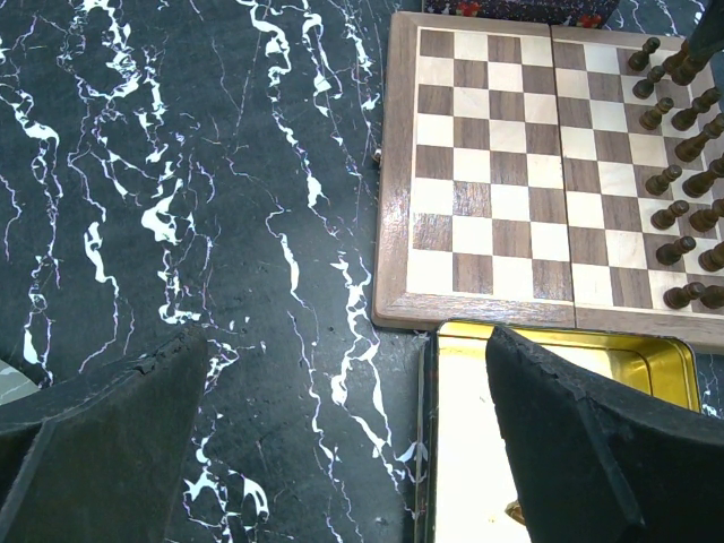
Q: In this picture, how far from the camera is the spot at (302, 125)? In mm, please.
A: 424 millimeters
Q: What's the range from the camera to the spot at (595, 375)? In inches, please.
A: 4.0 inches
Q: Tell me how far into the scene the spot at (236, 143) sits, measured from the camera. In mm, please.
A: 414 millimeters
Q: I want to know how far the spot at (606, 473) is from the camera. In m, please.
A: 0.080 meters
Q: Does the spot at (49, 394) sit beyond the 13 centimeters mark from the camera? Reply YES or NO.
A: NO
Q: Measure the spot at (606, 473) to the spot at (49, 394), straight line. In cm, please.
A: 9.9 centimeters
